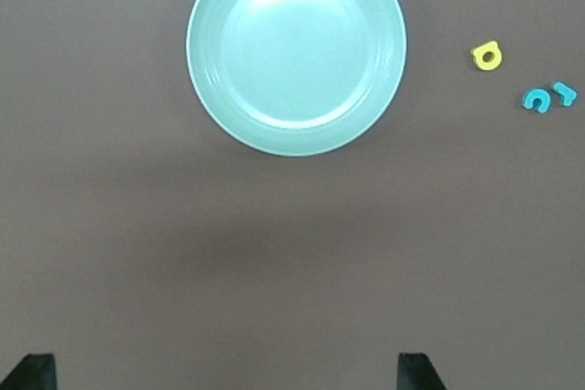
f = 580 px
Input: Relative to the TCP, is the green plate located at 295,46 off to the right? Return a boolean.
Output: true
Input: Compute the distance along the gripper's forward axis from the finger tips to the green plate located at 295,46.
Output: 38.6 cm
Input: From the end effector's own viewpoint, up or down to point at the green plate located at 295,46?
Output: up
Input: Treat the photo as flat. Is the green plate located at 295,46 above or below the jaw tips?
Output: above
